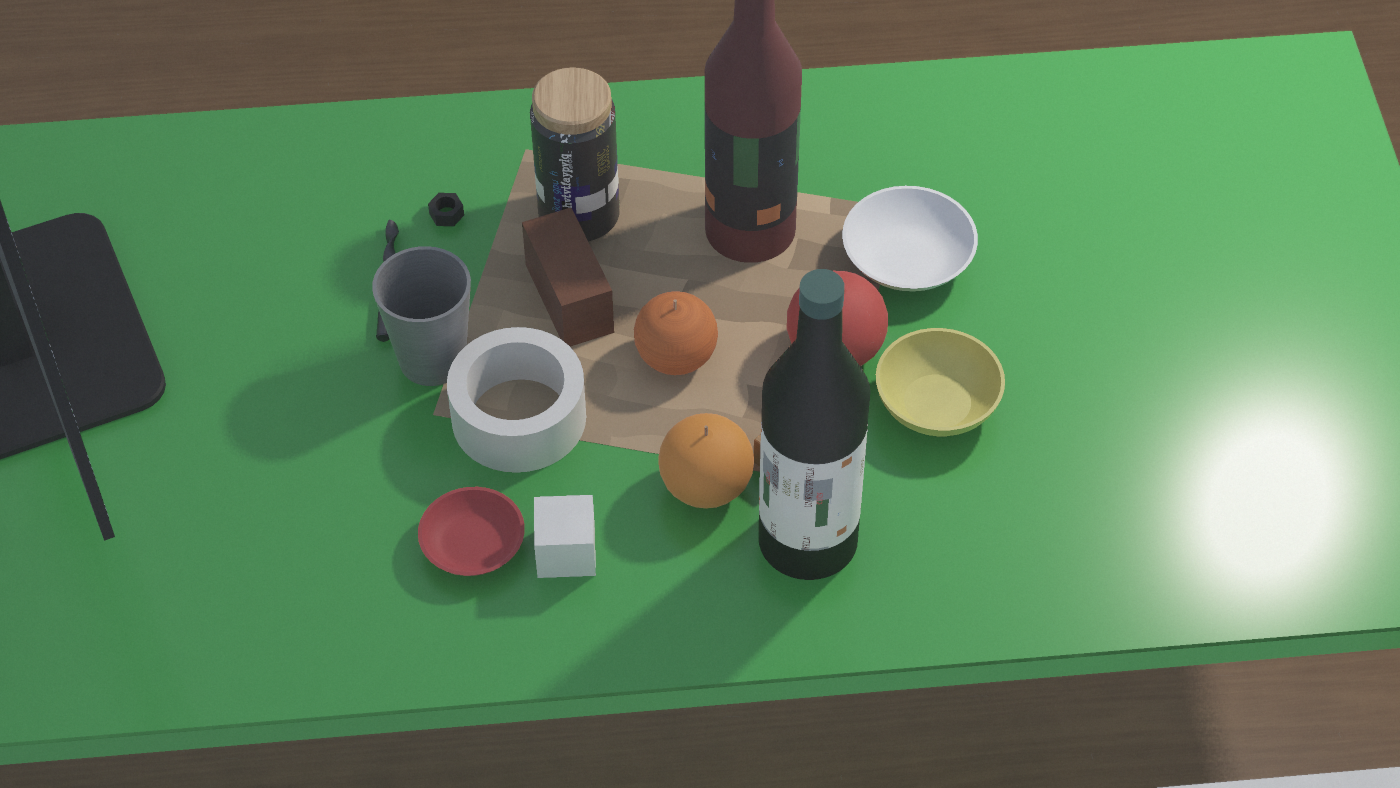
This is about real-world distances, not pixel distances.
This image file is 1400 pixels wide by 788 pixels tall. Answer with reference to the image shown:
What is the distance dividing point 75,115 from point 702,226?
4.494 ft

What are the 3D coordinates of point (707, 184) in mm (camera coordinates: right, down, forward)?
(6, -170, 2024)

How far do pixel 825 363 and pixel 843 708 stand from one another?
101.9cm

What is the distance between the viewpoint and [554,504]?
1865 millimetres

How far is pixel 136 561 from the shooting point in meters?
1.888

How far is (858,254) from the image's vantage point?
6.725ft

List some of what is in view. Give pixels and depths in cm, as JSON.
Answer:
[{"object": "bottle", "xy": [813, 441], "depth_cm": 173.4}, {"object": "jar", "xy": [576, 148], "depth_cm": 197.8}]

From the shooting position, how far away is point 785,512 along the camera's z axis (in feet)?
5.949

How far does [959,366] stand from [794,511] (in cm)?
24.9

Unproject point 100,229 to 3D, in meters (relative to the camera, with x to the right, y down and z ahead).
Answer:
(-0.499, -0.137, 2.075)

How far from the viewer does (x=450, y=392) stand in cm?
192.3

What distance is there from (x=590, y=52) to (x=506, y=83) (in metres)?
0.120

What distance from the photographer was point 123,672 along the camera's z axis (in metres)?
1.829

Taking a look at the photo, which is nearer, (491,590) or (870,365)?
(491,590)

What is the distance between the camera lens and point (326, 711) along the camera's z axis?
1.809 m

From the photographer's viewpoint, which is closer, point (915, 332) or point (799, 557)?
point (799, 557)

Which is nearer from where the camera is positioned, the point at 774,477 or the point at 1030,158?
the point at 774,477

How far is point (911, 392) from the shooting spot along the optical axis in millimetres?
1977
